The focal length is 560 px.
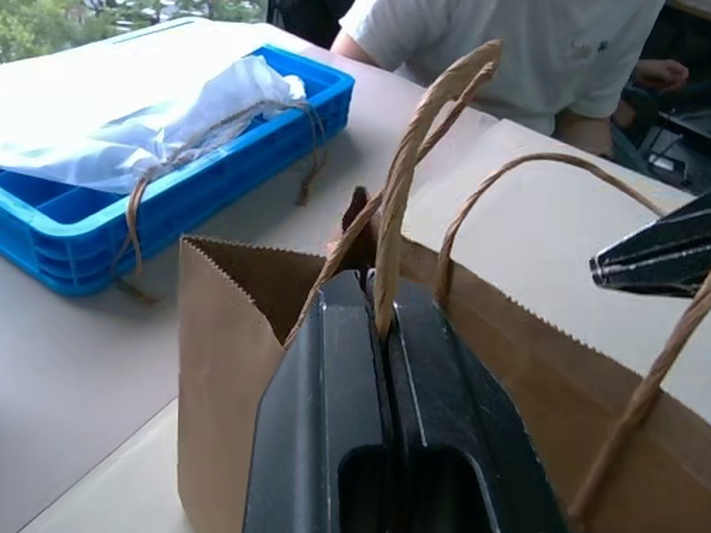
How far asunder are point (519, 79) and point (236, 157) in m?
0.60

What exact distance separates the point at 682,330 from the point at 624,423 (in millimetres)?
38

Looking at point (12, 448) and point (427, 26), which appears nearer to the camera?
point (12, 448)

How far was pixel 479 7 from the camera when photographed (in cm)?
80.6

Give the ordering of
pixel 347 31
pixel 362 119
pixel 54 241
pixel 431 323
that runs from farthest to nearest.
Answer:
1. pixel 347 31
2. pixel 362 119
3. pixel 54 241
4. pixel 431 323

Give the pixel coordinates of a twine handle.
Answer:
(412, 161)

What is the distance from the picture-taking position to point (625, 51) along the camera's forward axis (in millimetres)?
904

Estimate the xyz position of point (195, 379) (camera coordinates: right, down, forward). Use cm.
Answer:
(-5.1, 3.6, 17.6)

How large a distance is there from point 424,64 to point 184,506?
2.477 ft

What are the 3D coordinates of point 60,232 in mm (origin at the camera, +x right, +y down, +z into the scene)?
(-169, -19, 308)

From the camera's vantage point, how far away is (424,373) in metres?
0.07

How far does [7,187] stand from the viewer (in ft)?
1.15

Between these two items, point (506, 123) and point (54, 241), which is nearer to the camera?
point (54, 241)

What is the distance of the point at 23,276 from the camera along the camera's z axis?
13.87 inches

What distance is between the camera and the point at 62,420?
0.944 ft

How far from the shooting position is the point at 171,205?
38.6 cm

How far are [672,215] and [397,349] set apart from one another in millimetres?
120

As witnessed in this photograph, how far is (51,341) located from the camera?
323 mm
